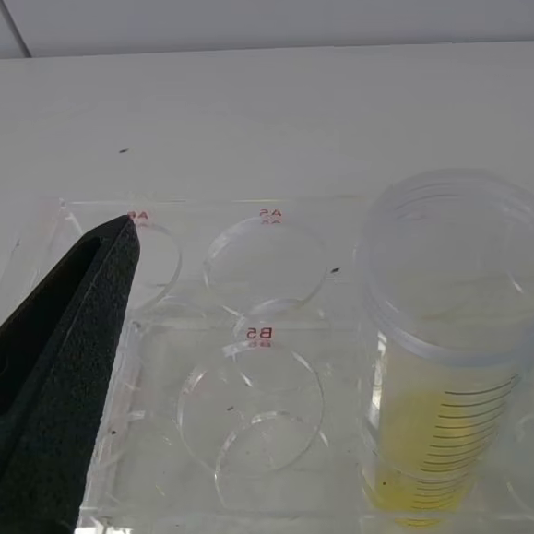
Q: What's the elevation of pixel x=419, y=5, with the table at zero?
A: It's 22 mm up.
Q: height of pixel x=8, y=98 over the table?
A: It's 0 mm up.
